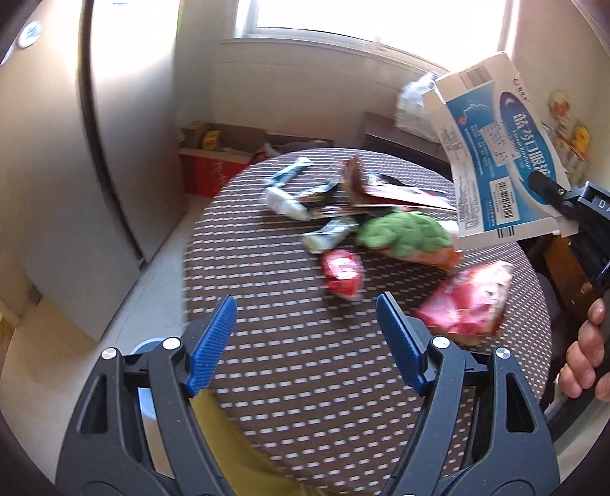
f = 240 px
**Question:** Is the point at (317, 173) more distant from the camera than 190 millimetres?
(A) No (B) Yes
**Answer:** B

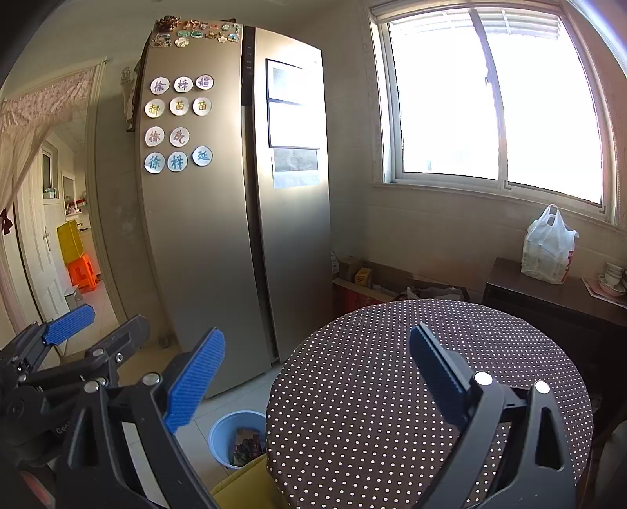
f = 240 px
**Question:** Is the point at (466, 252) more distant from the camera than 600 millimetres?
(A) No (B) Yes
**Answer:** B

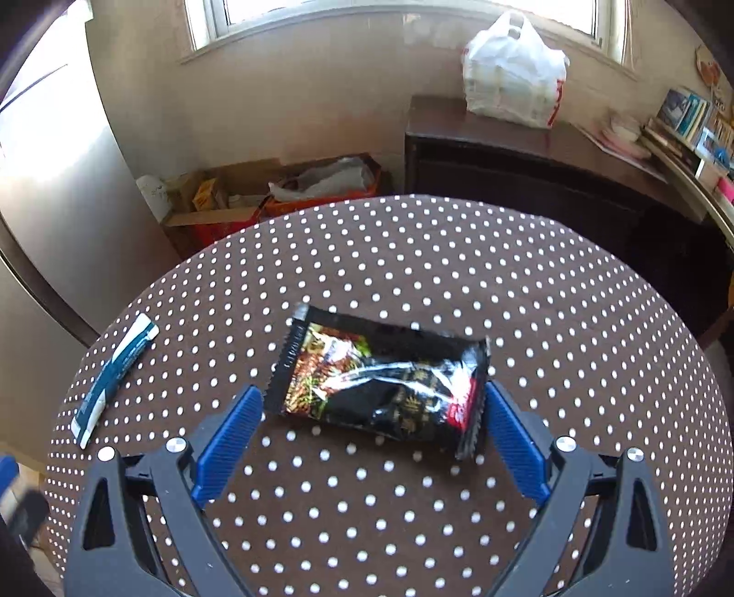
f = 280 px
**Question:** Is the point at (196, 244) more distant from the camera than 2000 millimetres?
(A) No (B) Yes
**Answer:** A

